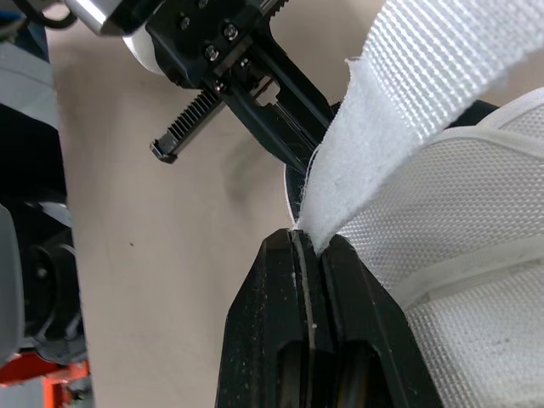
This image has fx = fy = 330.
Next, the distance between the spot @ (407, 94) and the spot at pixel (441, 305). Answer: 5.8 centimetres
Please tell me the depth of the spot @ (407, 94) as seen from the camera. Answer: 5.9 centimetres
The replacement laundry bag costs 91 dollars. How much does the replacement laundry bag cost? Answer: The replacement laundry bag costs 91 dollars.
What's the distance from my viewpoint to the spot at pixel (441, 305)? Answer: 8.8 centimetres
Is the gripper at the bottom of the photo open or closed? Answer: Closed on white fabric
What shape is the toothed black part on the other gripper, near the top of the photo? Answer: A long, straight bar
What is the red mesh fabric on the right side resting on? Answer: The mesh fabric is white, not red, and it is resting on a beige surface.
